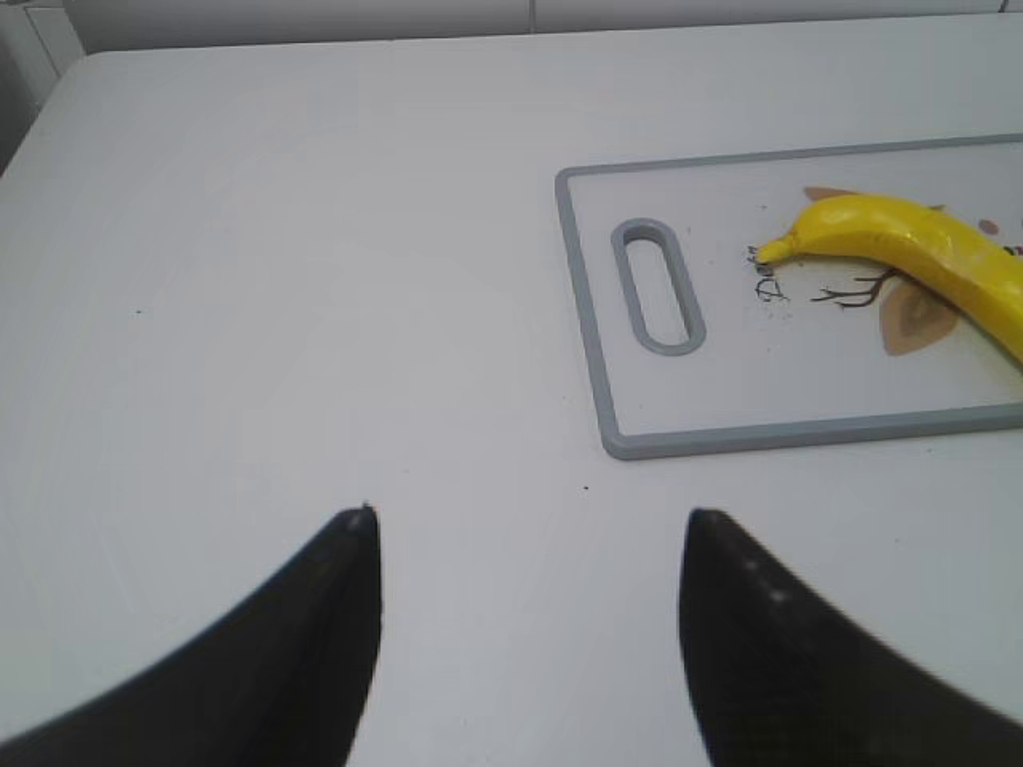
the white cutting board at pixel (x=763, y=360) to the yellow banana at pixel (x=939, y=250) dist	11.4 centimetres
